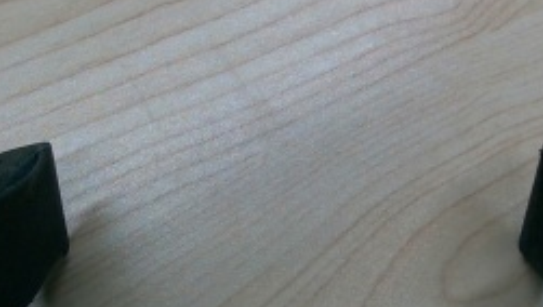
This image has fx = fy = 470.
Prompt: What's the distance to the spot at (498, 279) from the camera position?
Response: 9.3 centimetres.

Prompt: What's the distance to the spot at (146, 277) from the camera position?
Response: 9.0 centimetres.

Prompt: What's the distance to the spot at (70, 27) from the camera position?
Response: 11.4 centimetres.

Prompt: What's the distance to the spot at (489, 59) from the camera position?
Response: 11.6 centimetres.

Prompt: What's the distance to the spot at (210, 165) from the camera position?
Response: 10.1 centimetres.

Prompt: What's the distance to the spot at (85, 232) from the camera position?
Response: 9.4 centimetres.

